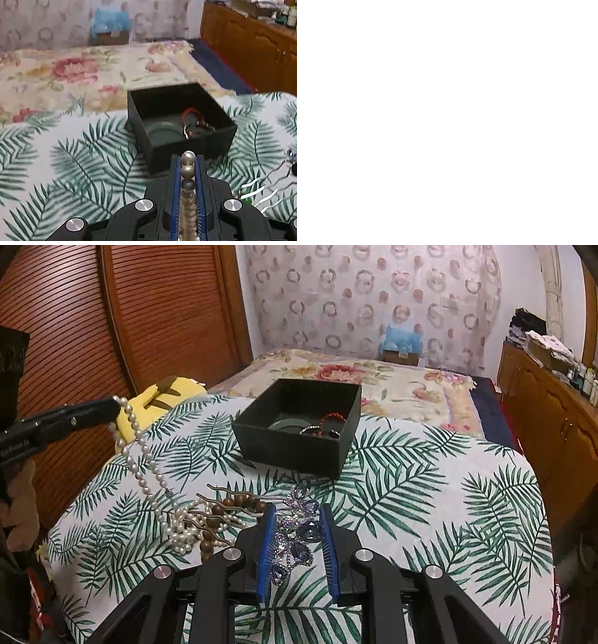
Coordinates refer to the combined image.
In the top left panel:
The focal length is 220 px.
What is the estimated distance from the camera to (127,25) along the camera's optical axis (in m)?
1.933

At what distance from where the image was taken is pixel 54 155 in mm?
314

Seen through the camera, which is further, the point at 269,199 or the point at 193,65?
the point at 193,65

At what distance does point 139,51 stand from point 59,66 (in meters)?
0.504

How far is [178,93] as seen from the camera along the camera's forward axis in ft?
1.246

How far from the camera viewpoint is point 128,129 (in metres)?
0.366

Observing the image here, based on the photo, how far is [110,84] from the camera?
3.377 feet

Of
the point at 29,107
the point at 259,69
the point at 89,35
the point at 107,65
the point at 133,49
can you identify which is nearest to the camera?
the point at 29,107

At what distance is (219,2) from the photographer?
6.296 feet

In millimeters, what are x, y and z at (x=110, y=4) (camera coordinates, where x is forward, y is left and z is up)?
(1870, 393, 1063)

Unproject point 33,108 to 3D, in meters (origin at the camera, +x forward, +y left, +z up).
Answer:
(0.839, 0.481, 0.039)

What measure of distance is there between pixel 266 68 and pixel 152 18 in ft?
3.919

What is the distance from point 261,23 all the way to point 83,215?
1.748 meters

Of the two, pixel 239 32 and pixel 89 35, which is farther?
pixel 89 35

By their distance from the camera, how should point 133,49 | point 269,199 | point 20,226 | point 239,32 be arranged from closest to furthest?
1. point 20,226
2. point 269,199
3. point 133,49
4. point 239,32

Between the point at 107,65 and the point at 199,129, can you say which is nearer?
the point at 199,129

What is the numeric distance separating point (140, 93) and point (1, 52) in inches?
81.98

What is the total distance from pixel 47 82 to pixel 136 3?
134.1 cm

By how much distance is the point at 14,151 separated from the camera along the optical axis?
31.3 centimetres

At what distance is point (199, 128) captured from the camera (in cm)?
36.3

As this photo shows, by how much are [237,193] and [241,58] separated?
174.7cm

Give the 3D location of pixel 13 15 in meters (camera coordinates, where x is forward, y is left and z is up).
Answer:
(1.597, 1.272, 0.894)

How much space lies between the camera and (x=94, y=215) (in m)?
0.246
